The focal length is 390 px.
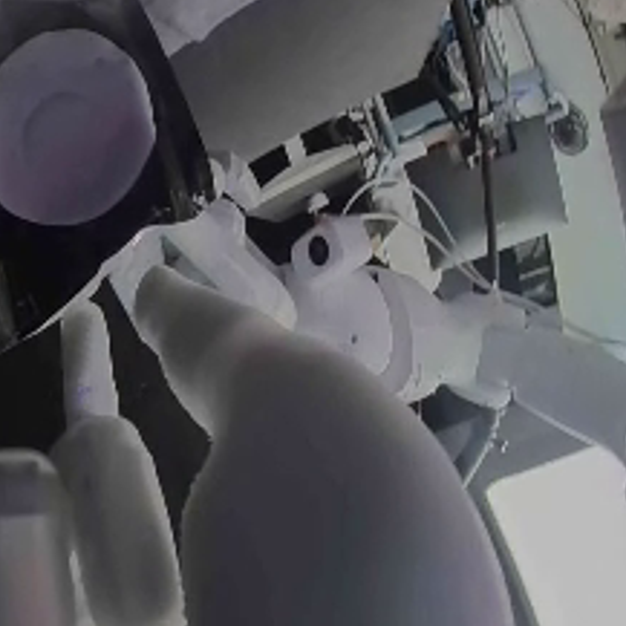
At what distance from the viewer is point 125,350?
1.138 meters

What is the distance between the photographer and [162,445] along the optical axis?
1.214m

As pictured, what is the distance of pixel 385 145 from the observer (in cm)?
136.8

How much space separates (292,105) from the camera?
22.24 inches

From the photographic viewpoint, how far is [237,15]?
30.3cm

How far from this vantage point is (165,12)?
24.6 cm

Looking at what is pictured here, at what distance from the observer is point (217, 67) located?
14.34 inches

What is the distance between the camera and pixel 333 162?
5.200ft
